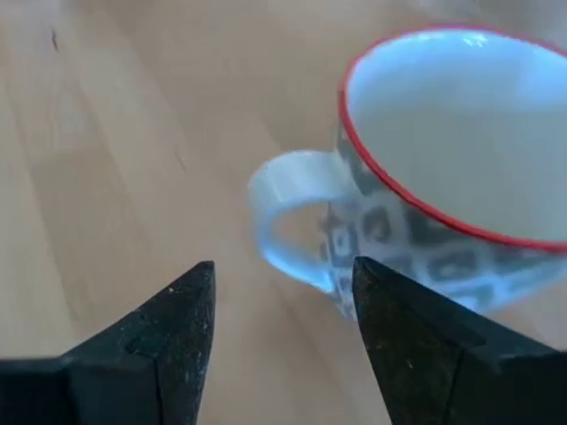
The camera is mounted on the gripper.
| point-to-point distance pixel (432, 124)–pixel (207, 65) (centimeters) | 20.6 |
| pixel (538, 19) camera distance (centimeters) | 33.6 |
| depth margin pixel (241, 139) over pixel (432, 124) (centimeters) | 11.4 |
